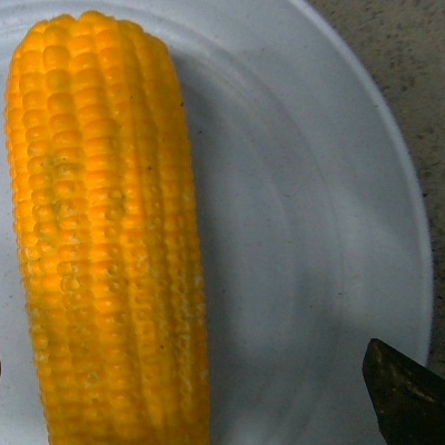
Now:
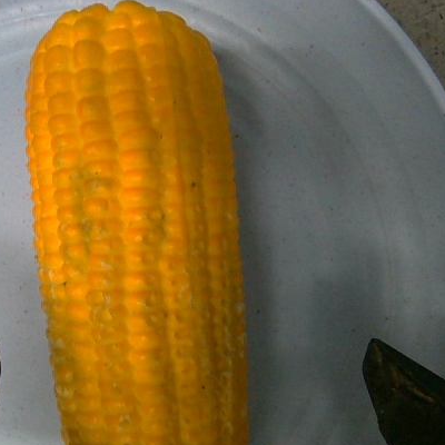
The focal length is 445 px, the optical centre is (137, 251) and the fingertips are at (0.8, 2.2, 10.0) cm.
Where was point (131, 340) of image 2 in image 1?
[97, 305]
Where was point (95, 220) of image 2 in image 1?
[63, 200]
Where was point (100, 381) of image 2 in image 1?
[71, 343]
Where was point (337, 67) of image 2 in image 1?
[285, 67]
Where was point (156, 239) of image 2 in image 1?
[117, 216]
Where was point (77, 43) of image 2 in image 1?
[46, 48]
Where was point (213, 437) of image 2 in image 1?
[172, 393]
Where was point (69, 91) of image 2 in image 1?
[40, 89]
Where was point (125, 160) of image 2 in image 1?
[89, 147]
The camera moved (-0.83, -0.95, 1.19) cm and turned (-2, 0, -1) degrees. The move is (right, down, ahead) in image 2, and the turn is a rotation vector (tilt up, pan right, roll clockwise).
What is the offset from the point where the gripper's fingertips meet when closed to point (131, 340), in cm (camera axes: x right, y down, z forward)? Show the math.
Same point in image 1: (97, 305)
Lens distortion: small
With the camera's turn undone = (97, 305) rotated by (2, 0, 1) degrees = (96, 289)
Disparity in y = 289 − 340 = -51 px
Pixels from centre = 289 − 251 = 38 px
Depth = (focal length × move down − pixels from centre × move ahead) / disparity = (445 × (-0.95) − 38 × 1.19) / (-51) = (-422.75 − 45.22) / (-51) = -467.97 / (-51) = 9.2 cm
Right of the camera = (x − centre x) × depth / focal length = (131 − 137) × 9.2 / 445 = -0.1 cm
Down from the camera = (y − centre y) × depth / focal length = (340 − 251) × 9.2 / 445 = 1.8 cm
Offset = (right, down, depth) − fingertips = (-0.1, 1.8, 9.2) − (0.8, 2.2, 10.0) = (-0.9, -0.4, -0.8) cm
Between the fingers? yes
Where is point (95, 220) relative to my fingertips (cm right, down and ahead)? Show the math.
Same point in image 1: (63, 200)
Lens distortion: small
With the camera's turn undone = (63, 200) rotated by (2, 0, 1) degrees = (64, 183)
Disparity in y = 183 − 220 = -37 px
Pixels from centre = 183 − 251 = -68 px
Depth = (focal length × move down − pixels from centre × move ahead) / disparity = (445 × (-0.95) − (-68) × 1.19) / (-37) = (-422.75 − (-80.92)) / (-37) = -341.83 / (-37) = 9.2 cm
Right of the camera = (x − centre x) × depth / focal length = (95 − 137) × 9.2 / 445 = -0.9 cm
Down from the camera = (y − centre y) × depth / focal length = (220 − 251) × 9.2 / 445 = -0.6 cm
Offset = (right, down, depth) − fingertips = (-0.9, -0.6, 9.2) − (0.8, 2.2, 10.0) = (-1.7, -2.8, -0.8) cm
Between the fingers? no
